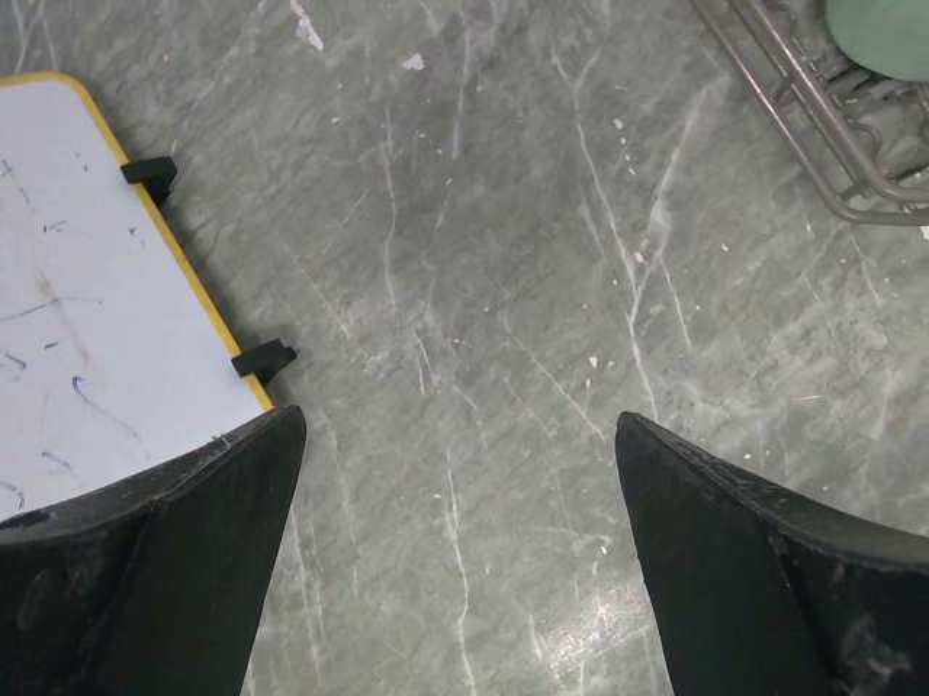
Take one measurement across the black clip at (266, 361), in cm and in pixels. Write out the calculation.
Physical size ≈ 3.3 cm
Opposite edges: (241, 376), (290, 348)
Size in pixels = √((290 - 241)² + (376 - 348)²) = 56 px
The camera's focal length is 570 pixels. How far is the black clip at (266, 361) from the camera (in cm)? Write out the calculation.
Depth = focal length · physical size / size in pixels = 570 · 3.3 / 56 = 33.6 cm
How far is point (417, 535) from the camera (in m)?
0.353
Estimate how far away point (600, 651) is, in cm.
33.3
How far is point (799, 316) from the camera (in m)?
0.322
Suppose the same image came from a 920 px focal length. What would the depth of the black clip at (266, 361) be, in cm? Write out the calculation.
Depth = focal length · physical size / size in pixels = 920 · 3.3 / 56 = 54.2 cm
